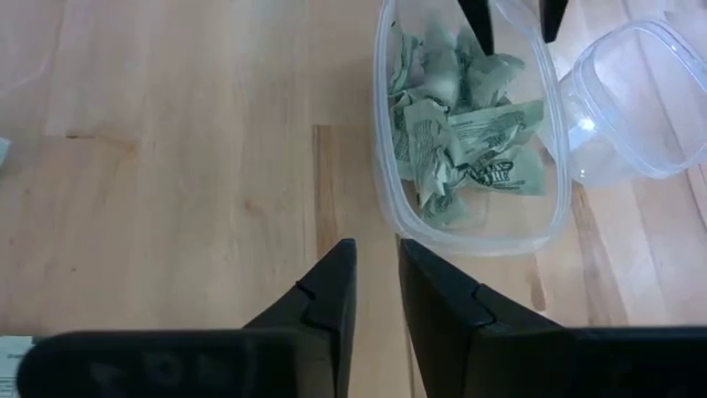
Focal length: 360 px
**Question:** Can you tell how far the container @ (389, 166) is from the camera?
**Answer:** Approximately 6.6 inches

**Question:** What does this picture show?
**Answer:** It shows a gripper's view of a wooden surface with clear plastic containers, one of which holds pale green printed wrappers or packets.

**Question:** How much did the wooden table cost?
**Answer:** The photo can't show what the table cost.

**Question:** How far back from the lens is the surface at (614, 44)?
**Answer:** Approximately 8.2 inches

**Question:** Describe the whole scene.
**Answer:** A light wooden surface holds a clear plastic container with several crumpled, pale green printed wrappers or packets inside, and another clear container sits to its right. Black gripper fingers reach in from the bottom of the view, and two more dark tips show at the top, over the container with the wrappers. Small pale items are partly visible at the left edge.

